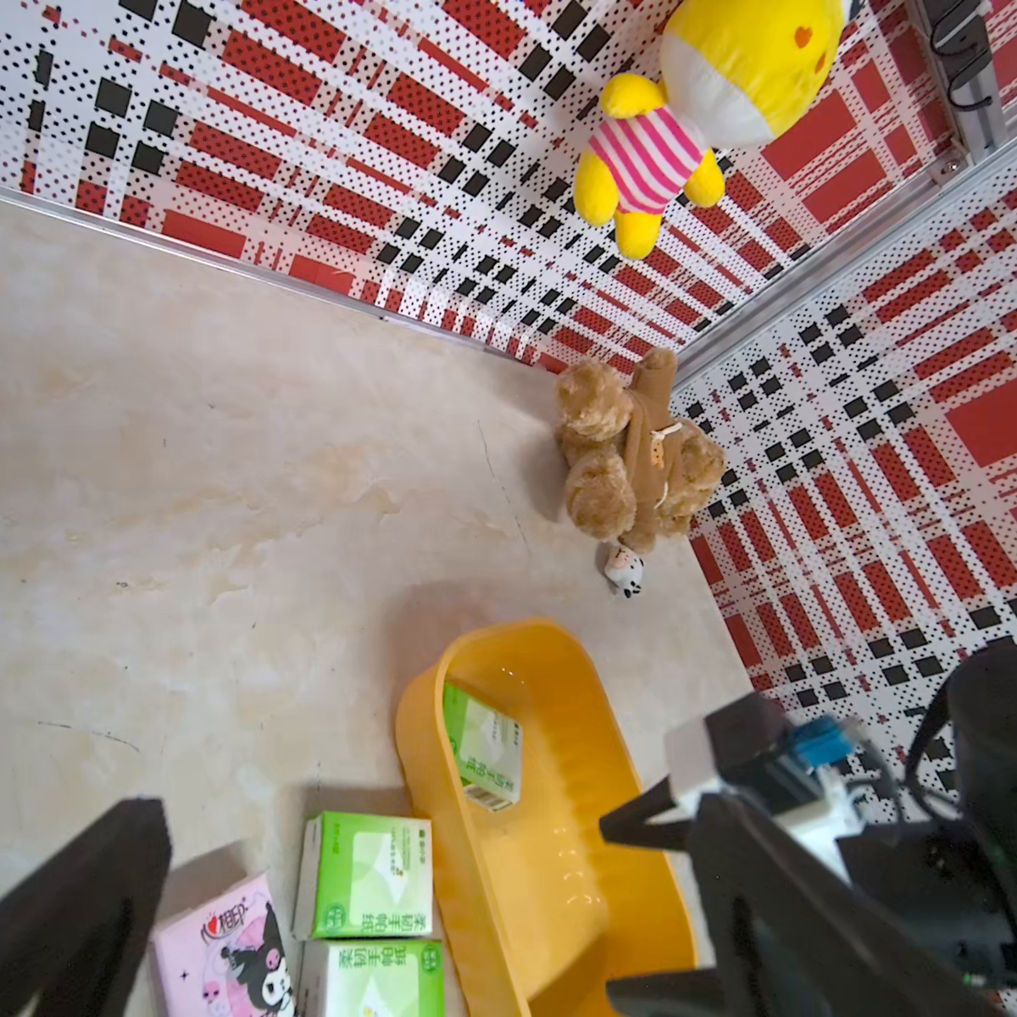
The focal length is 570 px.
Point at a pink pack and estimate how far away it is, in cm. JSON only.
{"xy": [224, 972], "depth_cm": 25.4}
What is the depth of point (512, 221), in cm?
58.3
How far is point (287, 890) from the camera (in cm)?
31.1
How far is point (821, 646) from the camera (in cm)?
73.5
